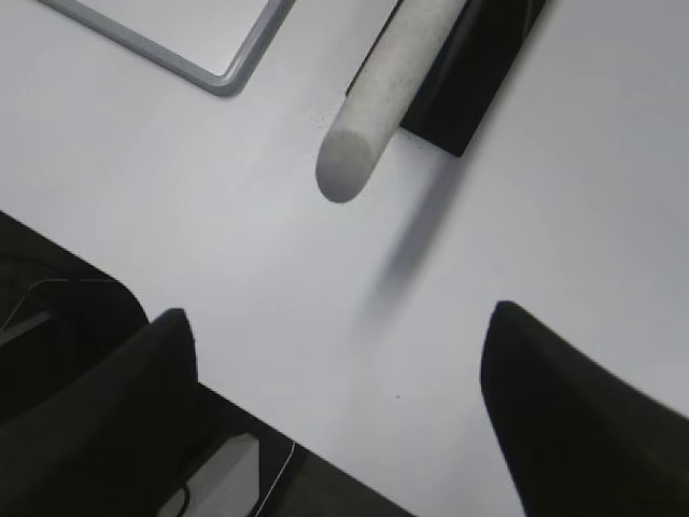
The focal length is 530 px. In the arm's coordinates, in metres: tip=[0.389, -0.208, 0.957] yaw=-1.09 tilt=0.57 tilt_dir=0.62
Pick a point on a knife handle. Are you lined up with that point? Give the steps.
Knife handle: at (382, 97)
Spot straight below the gripper: (363, 326)
Gap right in the image ~ 0.011 m
Gap up in the image ~ 0.073 m
Image right, in the arm's axes = (cos(yaw), sin(yaw)) = (cos(-1.09), sin(-1.09)) = (0.462, -0.887)
Image up, in the arm's axes = (-sin(yaw), cos(yaw)) = (0.887, 0.462)
Move = gap right * image right + gap up * image up = 0.011 * (0.462, -0.887) + 0.073 * (0.887, 0.462) = (0.070, 0.024) m
New position = tip + move = (0.389, -0.208) + (0.070, 0.024) = (0.459, -0.184) m
Length of the move = sqrt(0.070**2 + 0.024**2) = 0.074 m
Lined up (within 0.02 m)? 0.074 >= 0.02, so no
